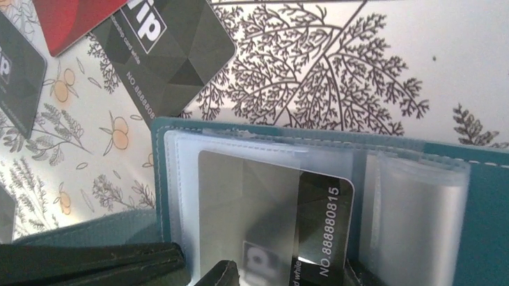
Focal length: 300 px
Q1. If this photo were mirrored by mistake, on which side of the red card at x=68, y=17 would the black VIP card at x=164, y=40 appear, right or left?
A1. left

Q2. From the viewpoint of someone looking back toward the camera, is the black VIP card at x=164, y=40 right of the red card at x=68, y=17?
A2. no

